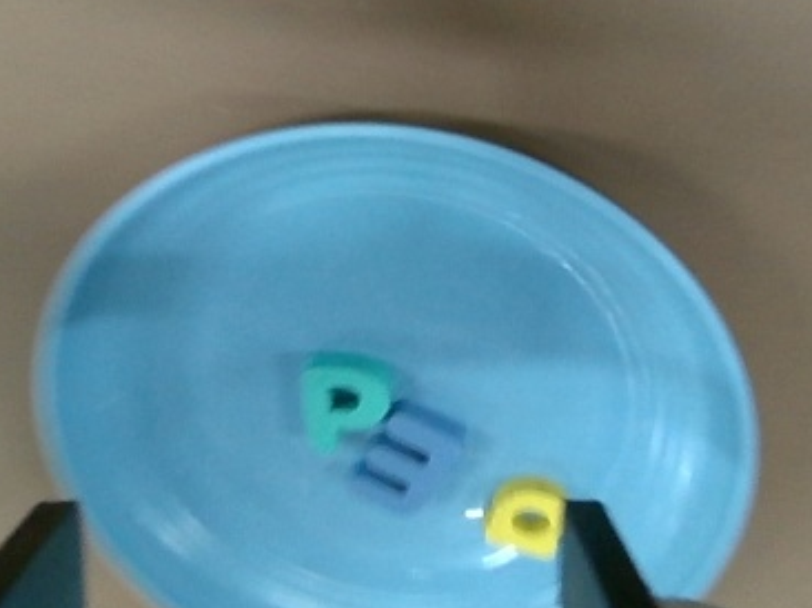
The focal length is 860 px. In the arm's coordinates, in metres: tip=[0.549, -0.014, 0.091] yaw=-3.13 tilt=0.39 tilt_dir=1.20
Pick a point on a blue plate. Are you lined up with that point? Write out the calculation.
Blue plate: pixel (531, 316)
Spot straight below the gripper: (385, 290)
Gap right in the picture ~ 0.041 m
Gap up in the picture ~ -0.005 m
Picture right, in the arm's axes = (cos(yaw), sin(yaw)) = (cos(-3.13), sin(-3.13)) = (-1.000, -0.012)
Picture up, in the arm's axes = (-sin(yaw), cos(yaw)) = (0.012, -1.000)
Move = gap right * picture right + gap up * picture up = 0.041 * (-1.000, -0.012) + (-0.005) * (0.012, -1.000) = (-0.041, 0.005) m
Goal = tip + move = (0.549, -0.014) + (-0.041, 0.005) = (0.508, -0.009) m
Length of the move = sqrt((-0.041)**2 + 0.005**2) = 0.041 m
Lined up (within 0.02 m)? 0.041 >= 0.02, so no
